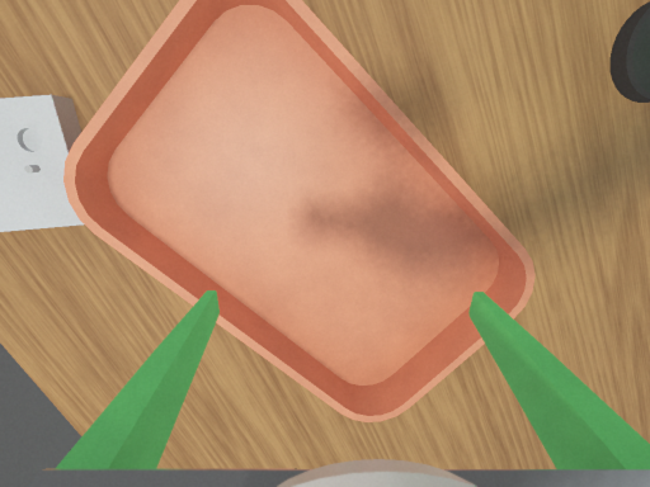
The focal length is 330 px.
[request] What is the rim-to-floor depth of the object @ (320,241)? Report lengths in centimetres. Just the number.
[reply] 5
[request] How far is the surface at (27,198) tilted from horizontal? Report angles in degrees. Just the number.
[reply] 0
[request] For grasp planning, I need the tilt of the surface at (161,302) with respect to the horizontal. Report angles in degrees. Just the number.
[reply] 0
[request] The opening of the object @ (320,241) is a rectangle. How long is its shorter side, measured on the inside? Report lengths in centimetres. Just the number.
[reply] 23
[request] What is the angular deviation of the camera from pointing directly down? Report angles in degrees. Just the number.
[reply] 17
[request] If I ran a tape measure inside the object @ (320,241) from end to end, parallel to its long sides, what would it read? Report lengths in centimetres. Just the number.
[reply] 38
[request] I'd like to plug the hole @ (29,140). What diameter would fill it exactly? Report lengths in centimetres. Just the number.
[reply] 2
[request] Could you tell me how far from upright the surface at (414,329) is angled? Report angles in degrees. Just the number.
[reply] 90
